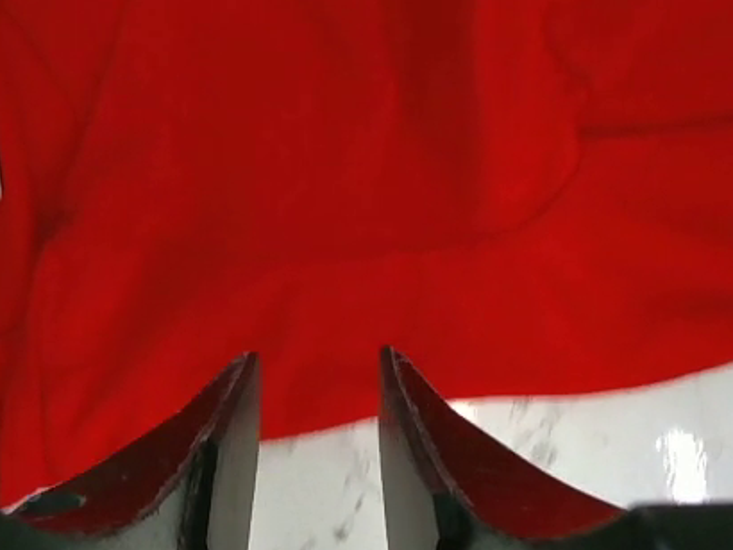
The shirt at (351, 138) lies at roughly 0.244 m from the camera.
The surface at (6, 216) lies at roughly 0.228 m from the camera.
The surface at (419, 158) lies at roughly 0.253 m from the camera.
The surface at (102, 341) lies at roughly 0.234 m from the camera.
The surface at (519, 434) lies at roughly 0.306 m from the camera.
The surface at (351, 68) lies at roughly 0.238 m from the camera.
